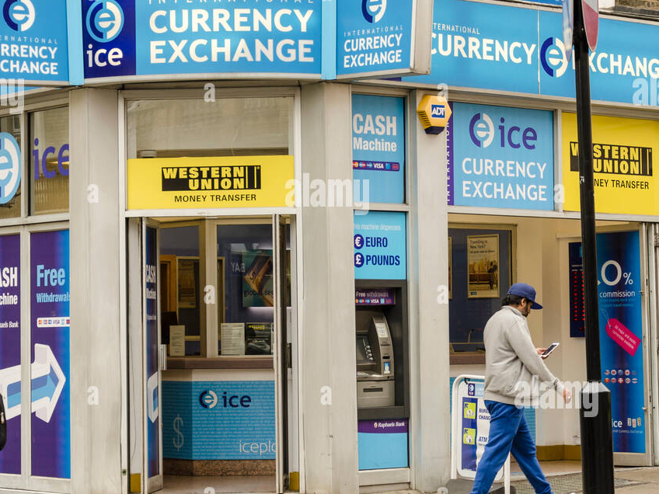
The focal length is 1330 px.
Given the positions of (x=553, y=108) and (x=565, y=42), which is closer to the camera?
(x=565, y=42)

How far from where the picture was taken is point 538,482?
10291mm

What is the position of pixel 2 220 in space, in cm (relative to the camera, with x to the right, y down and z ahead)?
(-312, -25, 1269)

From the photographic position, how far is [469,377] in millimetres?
11587

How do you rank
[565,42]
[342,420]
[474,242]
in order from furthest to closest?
[474,242]
[342,420]
[565,42]

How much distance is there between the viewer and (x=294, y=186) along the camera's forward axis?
11728mm

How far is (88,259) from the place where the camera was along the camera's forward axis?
11.6m

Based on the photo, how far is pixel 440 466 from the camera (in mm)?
12097

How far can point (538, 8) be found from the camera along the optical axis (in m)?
13.0

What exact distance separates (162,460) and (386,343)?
93.6 inches

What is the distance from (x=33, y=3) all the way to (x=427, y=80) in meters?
3.60

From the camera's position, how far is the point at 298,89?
11804 mm

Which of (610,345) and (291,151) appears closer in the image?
(291,151)

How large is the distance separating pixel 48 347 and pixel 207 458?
1826mm

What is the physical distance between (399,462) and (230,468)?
64.3 inches

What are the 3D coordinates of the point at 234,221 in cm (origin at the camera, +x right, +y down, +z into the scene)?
(-90, -24, 1257)

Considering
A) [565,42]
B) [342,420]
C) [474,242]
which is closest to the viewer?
[565,42]

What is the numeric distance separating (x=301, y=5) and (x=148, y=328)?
3197 mm

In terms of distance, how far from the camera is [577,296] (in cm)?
1439

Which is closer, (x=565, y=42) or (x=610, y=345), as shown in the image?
(x=565, y=42)

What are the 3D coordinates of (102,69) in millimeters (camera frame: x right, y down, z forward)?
(-1986, -1551, 11588)

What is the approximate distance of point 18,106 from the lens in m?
12.6

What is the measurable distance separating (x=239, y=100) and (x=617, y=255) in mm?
4710
